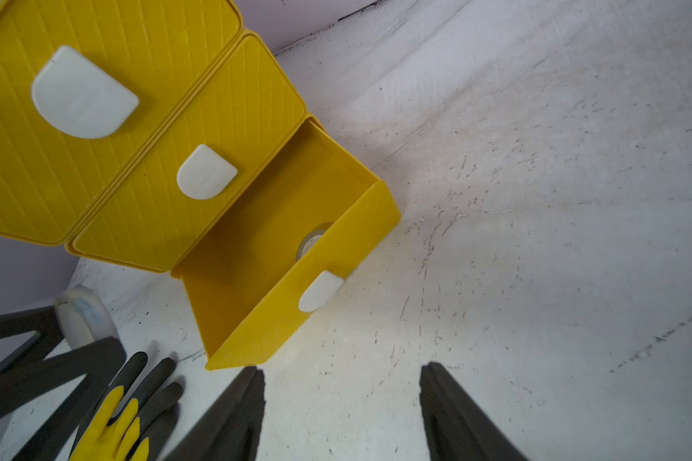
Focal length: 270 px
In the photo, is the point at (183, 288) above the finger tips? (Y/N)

Y.

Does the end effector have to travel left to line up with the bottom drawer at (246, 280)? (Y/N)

Y

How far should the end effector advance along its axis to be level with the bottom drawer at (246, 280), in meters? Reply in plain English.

Moving straight along its axis, the tool tip reaches the level of the bottom drawer at (246, 280) after 0.173 meters.

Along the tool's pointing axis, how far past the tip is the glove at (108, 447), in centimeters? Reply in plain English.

For the fingertips to be even with the glove at (108, 447), the arm must advance 8.3 centimeters.

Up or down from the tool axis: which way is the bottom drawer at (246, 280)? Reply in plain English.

In the end effector's frame, the vertical direction toward the bottom drawer at (246, 280) is down.

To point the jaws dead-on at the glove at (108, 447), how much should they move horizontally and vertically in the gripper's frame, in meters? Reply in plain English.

In gripper coordinates, pointing the fingers straight at the glove at (108, 447) calls for a shift of 0.233 meters to the left and 0.219 meters down.

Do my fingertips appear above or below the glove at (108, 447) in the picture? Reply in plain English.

In the picture, the fingertips are above the glove at (108, 447).

